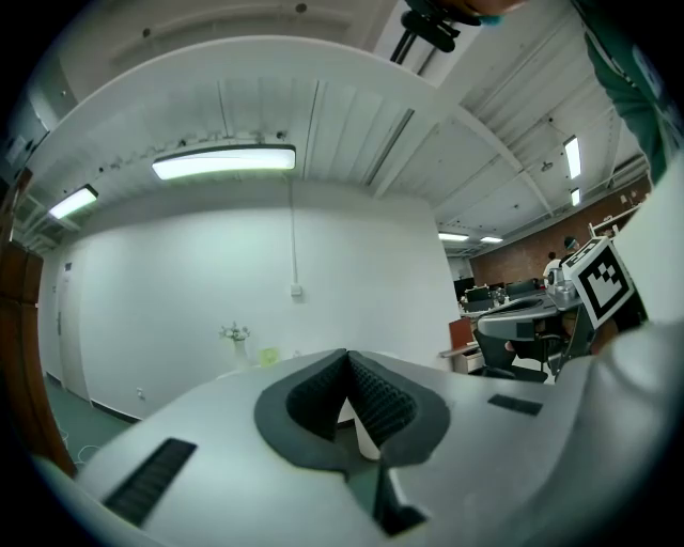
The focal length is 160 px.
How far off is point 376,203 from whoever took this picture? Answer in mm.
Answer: 1855 millimetres
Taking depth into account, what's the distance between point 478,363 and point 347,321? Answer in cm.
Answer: 136.1 centimetres
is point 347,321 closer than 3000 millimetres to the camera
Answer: Yes
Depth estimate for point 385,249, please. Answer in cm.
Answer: 168.4 centimetres
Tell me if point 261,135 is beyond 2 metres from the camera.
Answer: No
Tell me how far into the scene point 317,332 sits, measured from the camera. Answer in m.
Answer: 1.260 metres
